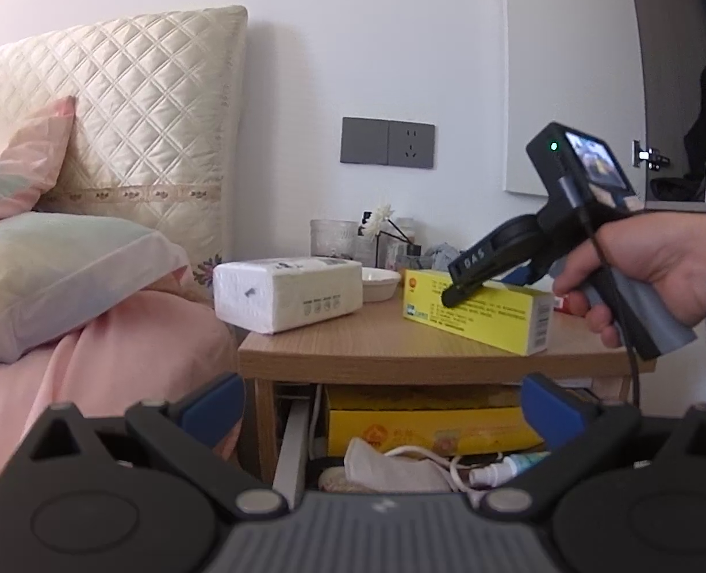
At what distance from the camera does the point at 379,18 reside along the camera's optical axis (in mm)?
700

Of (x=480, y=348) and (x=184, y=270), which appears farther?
(x=184, y=270)

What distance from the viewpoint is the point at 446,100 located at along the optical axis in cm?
73.7

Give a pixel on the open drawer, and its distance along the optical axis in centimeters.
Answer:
(291,446), 32.5 centimeters

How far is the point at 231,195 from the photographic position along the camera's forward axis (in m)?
0.684

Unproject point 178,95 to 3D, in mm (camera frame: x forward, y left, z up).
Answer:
(583, 281, 297)

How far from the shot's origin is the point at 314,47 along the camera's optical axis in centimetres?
70.6

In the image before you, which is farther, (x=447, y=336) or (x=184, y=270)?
(x=184, y=270)

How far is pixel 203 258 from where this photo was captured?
2.094 ft

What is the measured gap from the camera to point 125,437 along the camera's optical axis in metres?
0.084

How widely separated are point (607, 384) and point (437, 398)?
0.173 m

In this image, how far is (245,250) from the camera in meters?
0.765

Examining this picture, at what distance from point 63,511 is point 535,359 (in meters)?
0.353

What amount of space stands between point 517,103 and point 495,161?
12.7 cm

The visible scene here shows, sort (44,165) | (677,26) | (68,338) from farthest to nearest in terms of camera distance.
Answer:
(677,26)
(44,165)
(68,338)

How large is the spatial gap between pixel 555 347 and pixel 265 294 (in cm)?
26.9

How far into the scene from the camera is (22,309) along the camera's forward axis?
0.944 feet

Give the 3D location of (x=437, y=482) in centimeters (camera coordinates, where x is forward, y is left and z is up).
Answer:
(33.9, -7.1, -17.2)
